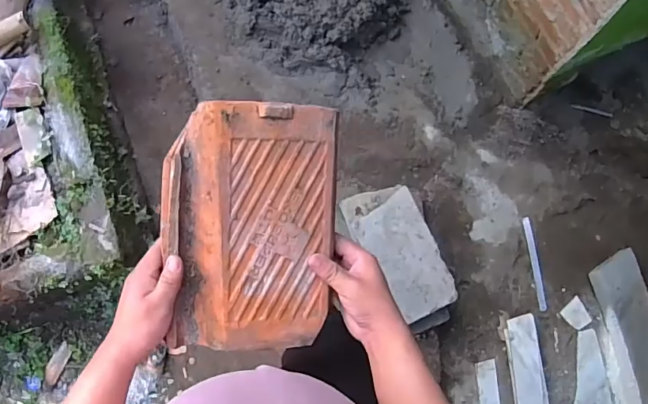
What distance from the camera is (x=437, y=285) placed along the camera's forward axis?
1324 mm

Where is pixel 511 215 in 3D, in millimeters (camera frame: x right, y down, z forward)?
(659, 34, 1619)

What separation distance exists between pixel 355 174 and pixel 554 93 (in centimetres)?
80.9

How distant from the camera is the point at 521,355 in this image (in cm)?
148.8

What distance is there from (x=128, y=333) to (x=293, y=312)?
0.644ft

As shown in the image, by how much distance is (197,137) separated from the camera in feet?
1.749

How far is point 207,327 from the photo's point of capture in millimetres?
550

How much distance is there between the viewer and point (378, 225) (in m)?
1.360

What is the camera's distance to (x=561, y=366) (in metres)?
1.482

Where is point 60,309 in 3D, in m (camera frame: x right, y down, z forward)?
(-0.834, 0.339, 1.365)

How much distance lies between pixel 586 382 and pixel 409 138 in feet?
3.522

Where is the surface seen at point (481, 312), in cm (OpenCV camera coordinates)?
(53.6, 35.1, 154.3)

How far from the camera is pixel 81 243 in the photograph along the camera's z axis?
1.226 m

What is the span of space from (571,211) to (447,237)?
53.5cm

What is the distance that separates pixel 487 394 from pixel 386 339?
1153 mm

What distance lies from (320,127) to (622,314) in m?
1.468

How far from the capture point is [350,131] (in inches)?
65.04

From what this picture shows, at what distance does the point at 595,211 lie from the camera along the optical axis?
5.444 feet
